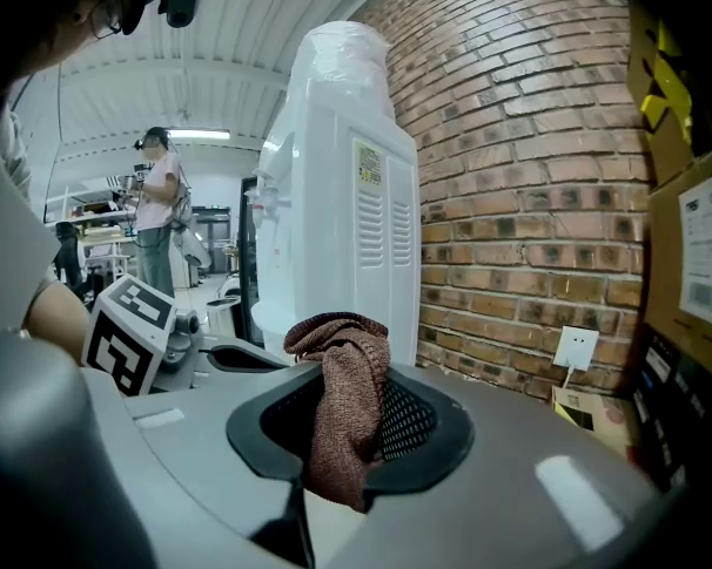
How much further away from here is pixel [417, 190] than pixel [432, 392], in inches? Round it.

11 in

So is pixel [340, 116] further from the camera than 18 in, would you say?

no

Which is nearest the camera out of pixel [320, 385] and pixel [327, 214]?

pixel [320, 385]

